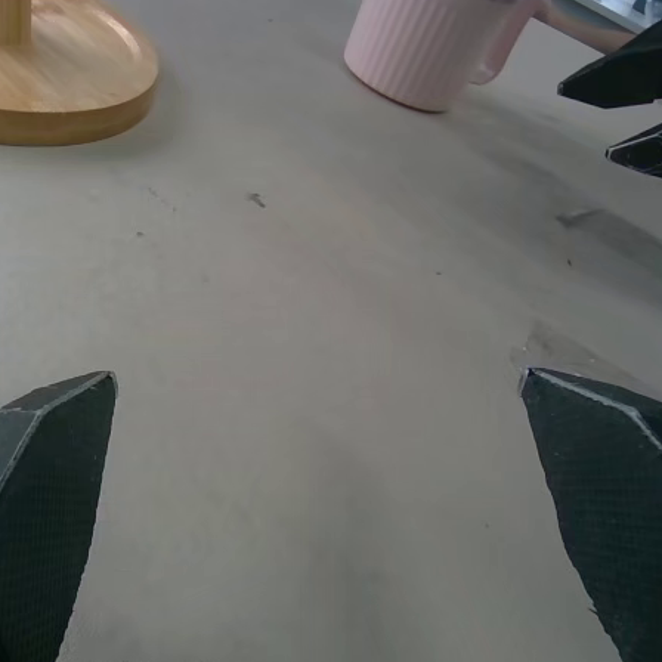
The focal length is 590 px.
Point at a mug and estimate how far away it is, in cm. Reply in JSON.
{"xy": [429, 49], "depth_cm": 29.9}
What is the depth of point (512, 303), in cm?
22.1
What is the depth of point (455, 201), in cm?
26.4
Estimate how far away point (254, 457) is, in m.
0.14
